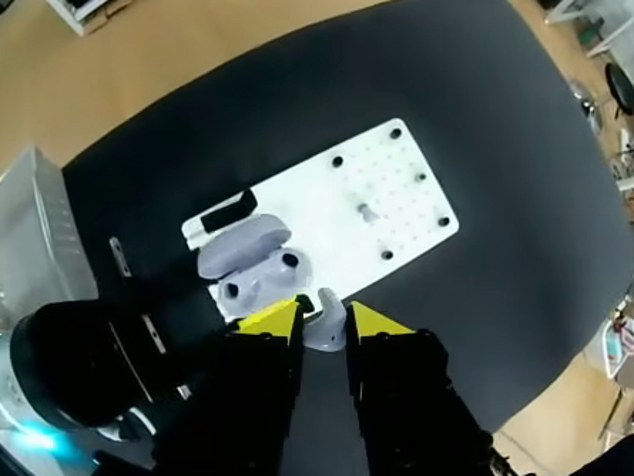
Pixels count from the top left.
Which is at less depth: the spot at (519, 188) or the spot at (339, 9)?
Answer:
The spot at (519, 188).
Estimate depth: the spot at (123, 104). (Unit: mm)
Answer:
1072 mm.
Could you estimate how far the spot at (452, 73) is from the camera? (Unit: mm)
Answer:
352 mm.
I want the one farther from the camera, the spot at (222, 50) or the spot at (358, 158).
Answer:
The spot at (222, 50).
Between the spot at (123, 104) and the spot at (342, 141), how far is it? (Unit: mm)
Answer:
1266 mm.
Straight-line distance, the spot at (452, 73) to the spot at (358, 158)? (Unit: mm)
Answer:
202 mm.
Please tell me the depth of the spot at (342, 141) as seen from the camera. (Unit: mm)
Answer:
347 mm.
